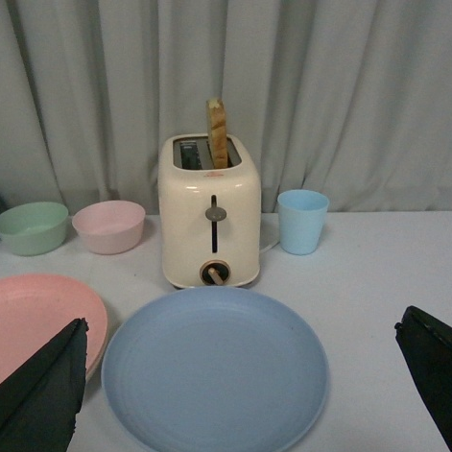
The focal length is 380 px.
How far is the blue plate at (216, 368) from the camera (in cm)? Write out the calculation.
True size ≈ 22.1 cm
Opposite edges: (102, 373), (328, 373)
Size in the image = 328 - 102 = 226 px
Distance from the camera = focal length × true size / size in the image = 380 × 22.1 / 226 = 37.2 cm
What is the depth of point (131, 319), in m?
0.435
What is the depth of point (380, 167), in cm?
64.7
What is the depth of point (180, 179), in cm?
45.3
